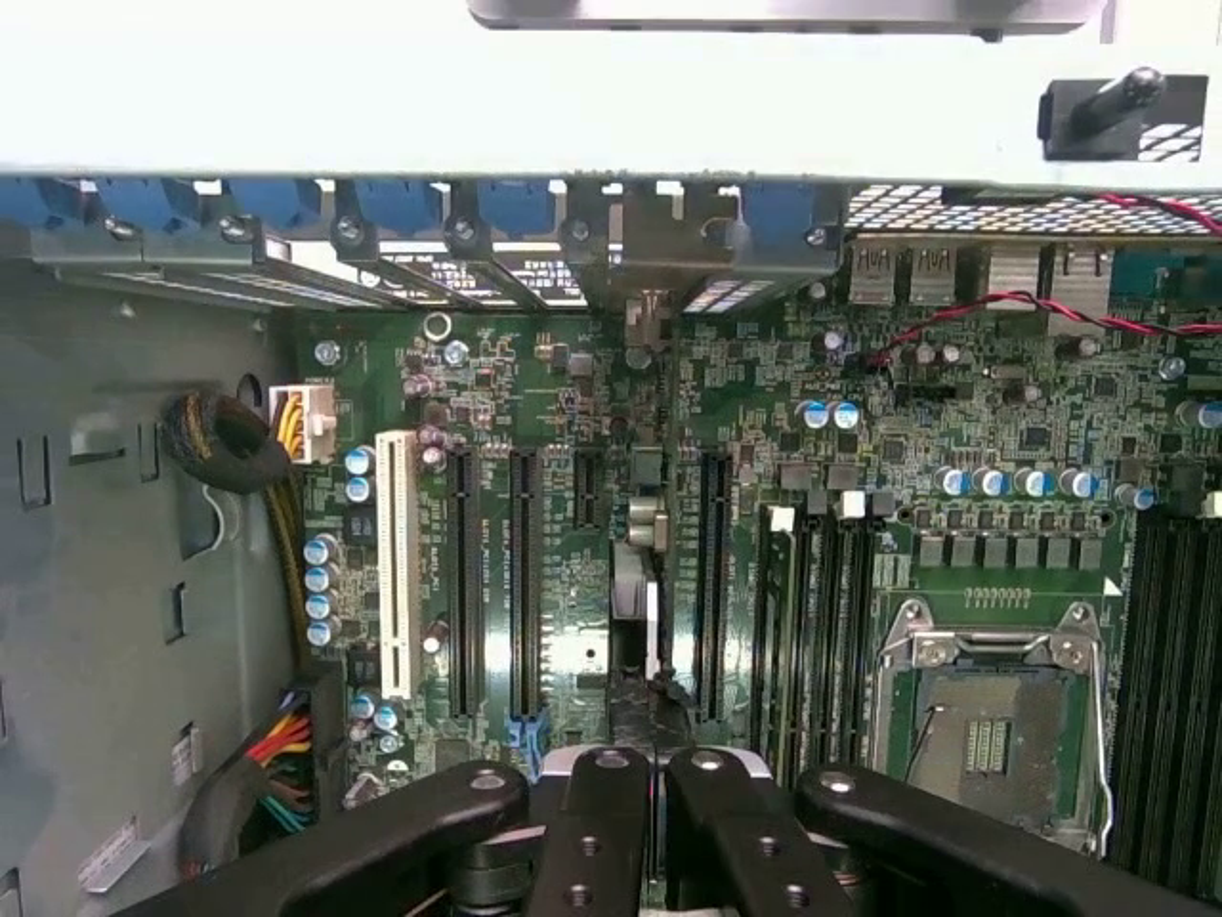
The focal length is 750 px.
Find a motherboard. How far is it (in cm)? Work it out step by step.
Location: (837, 514)
Endpoints: (308, 525), (1132, 549)
Span in pixels = √((1132 - 308)² + (549 - 525)²) = 824 px
Actual span ≈ 27.3 cm
Distance = focal length · actual span / span in pixels = 750 · 27.3 / 824 = 24.8 cm
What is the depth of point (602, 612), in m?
0.25
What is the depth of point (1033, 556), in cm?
24.0
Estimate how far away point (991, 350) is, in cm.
23.7
